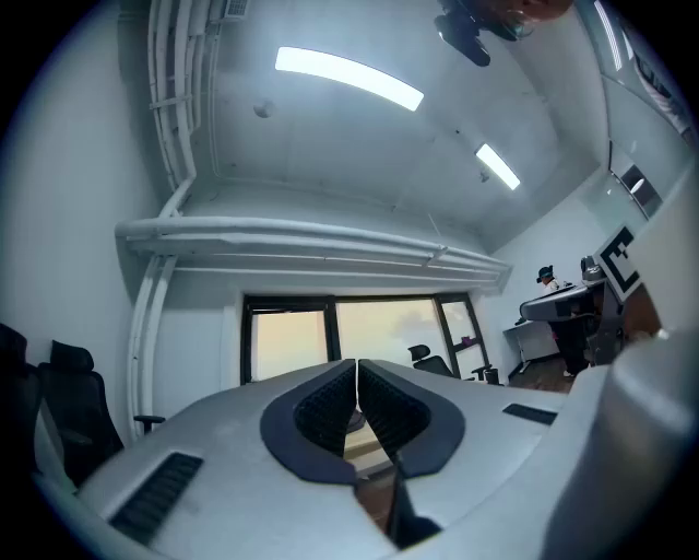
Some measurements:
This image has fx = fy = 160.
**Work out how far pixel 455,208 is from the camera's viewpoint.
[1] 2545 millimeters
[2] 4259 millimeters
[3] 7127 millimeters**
[1]

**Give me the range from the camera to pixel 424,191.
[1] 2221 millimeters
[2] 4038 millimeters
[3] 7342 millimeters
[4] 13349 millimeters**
[1]

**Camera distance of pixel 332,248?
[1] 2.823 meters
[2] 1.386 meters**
[2]

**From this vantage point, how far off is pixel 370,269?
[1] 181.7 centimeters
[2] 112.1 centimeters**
[1]

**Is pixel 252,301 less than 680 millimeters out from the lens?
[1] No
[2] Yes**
[1]

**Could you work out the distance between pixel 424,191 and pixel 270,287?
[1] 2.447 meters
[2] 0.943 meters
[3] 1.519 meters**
[1]

